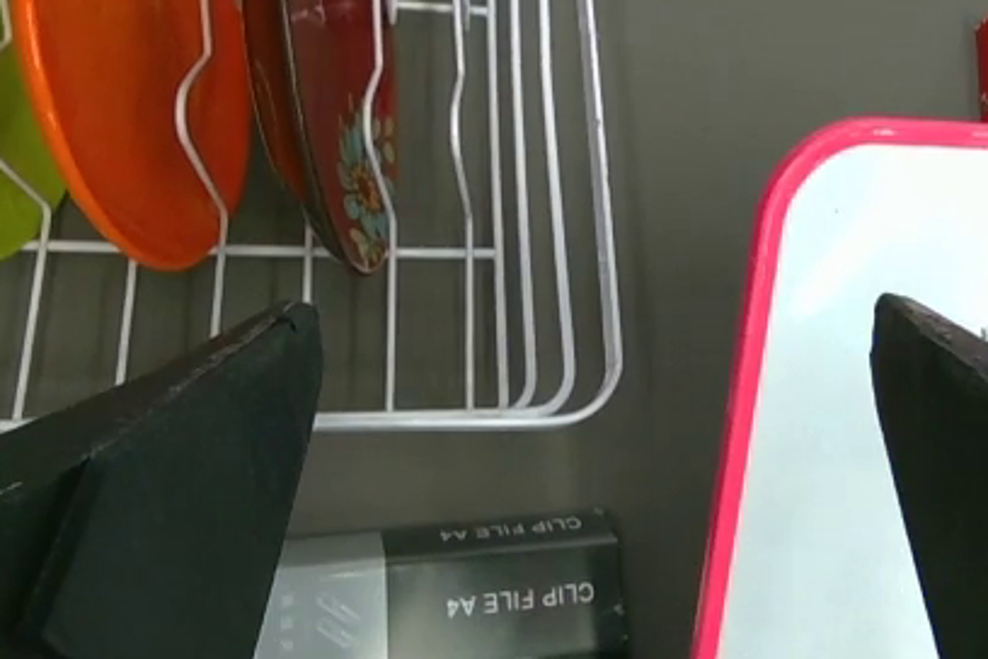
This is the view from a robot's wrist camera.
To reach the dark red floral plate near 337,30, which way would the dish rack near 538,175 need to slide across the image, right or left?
Left.
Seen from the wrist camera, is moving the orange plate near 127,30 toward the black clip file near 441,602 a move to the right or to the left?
Right.
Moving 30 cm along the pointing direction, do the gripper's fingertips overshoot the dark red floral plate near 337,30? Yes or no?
Yes.
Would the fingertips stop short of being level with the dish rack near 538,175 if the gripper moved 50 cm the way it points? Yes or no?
No.
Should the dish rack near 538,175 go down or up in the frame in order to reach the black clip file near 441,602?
Down.
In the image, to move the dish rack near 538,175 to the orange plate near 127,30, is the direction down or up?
Up.
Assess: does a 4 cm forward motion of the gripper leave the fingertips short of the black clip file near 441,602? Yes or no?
No.
